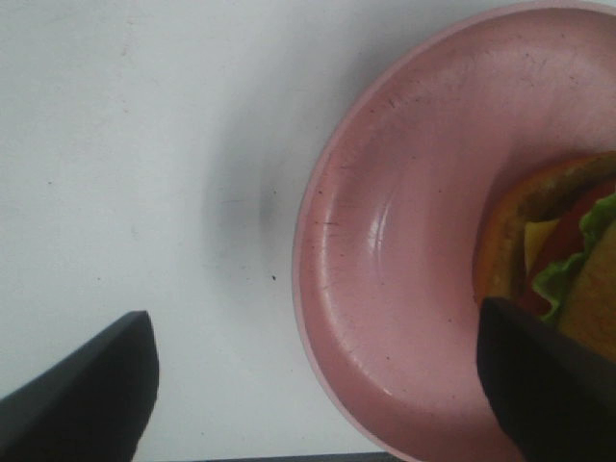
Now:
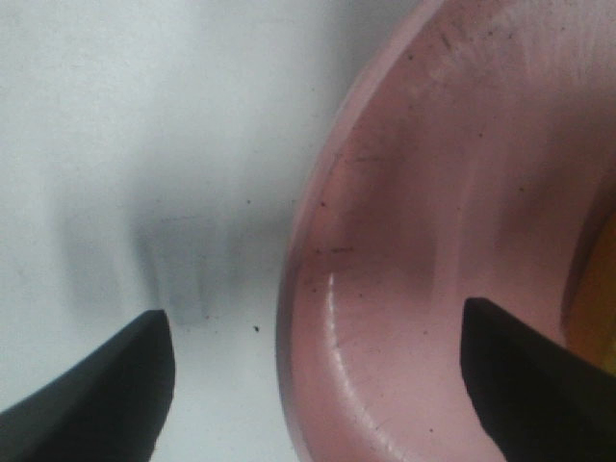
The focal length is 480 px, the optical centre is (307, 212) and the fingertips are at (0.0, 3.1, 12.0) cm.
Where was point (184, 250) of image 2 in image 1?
[233, 221]
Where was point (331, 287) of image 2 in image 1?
[323, 247]
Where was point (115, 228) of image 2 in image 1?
[194, 206]
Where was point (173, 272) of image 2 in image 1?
[225, 236]
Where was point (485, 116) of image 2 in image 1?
[416, 146]
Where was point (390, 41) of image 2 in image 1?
[358, 101]
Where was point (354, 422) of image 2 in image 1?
[336, 343]
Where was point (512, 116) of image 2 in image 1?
[432, 147]
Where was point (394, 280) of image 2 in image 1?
[362, 246]
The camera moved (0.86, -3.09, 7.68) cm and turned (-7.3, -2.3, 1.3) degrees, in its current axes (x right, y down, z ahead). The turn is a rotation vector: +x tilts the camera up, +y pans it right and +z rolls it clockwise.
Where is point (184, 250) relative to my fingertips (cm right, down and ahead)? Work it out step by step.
In image 1: (233, 221)
Lens distortion: small
Corrected for the turn = (233, 221) rotated by (7.3, 2.3, -1.3) degrees = (252, 161)
Parallax in y = 161 - 250 = -89 px
Pixels from centre = 161 - 212 = -51 px
Depth = (focal length × move down - pixels from centre × move ahead) / parallax = (480 × (-3.09) - (-51) × 7.68) / (-89) = (-1483.2 - (-391.68)) / (-89) = -1091.52 / (-89) = 12.3 cm
Right of the camera = (x - centre x) × depth / focal length = (184 - 307) × 12.3 / 480 = -3.2 cm
Down from the camera = (y - centre y) × depth / focal length = (250 - 212) × 12.3 / 480 = 1.0 cm
Offset = (right, down, depth) - fingertips = (-3.2, 1.0, 12.3) - (0.0, 3.1, 12.0) = (-3.2, -2.1, 0.3) cm
Between the fingers? no
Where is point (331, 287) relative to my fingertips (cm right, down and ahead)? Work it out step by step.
In image 1: (323, 247)
Lens distortion: small
Corrected for the turn = (323, 247) rotated by (7.3, 2.3, -1.3) degrees = (342, 185)
Parallax in y = 185 - 287 = -102 px
Pixels from centre = 185 - 212 = -27 px
Depth = (focal length × move down - pixels from centre × move ahead) / parallax = (480 × (-3.09) - (-27) × 7.68) / (-102) = (-1483.2 - (-207.36)) / (-102) = -1275.84 / (-102) = 12.5 cm
Right of the camera = (x - centre x) × depth / focal length = (331 - 307) × 12.5 / 480 = 0.6 cm
Down from the camera = (y - centre y) × depth / focal length = (287 - 212) × 12.5 / 480 = 2.0 cm
Offset = (right, down, depth) - fingertips = (0.6, 2.0, 12.5) - (0.0, 3.1, 12.0) = (0.6, -1.1, 0.5) cm
Between the fingers? maybe
